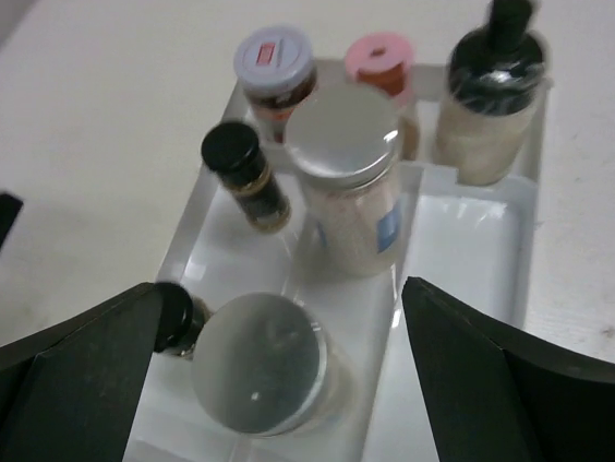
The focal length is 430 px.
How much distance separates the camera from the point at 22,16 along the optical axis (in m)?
0.65

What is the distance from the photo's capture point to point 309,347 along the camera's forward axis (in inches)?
6.92

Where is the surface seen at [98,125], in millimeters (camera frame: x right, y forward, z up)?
(-232, 468, 118)

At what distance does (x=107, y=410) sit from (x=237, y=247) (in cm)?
26.6

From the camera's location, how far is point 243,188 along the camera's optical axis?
11.83 inches

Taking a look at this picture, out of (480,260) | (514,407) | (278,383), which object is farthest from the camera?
(480,260)

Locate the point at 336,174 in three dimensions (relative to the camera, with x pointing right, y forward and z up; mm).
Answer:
(14, 204, 27)

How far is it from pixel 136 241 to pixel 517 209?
32.6cm

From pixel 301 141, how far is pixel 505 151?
17.7 cm

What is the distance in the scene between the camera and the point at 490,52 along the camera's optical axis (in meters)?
0.26

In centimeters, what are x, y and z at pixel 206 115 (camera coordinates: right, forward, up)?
(-10.5, 44.4, 12.0)

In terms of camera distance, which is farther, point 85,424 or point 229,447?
point 229,447

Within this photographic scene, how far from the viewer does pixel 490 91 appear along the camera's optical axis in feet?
0.86

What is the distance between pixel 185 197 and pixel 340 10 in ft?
0.88

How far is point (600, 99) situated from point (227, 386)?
385 mm

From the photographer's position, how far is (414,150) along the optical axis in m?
0.36

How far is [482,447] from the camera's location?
3.43 inches

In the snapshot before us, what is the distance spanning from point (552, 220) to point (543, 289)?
58 millimetres

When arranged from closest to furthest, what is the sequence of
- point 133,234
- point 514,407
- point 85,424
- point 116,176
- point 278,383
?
point 514,407 < point 85,424 < point 278,383 < point 133,234 < point 116,176

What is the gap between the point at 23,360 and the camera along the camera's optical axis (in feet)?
0.26

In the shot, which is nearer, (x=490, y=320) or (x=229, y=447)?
(x=490, y=320)

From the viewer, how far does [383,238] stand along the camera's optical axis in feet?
0.93

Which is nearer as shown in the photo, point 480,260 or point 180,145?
point 480,260
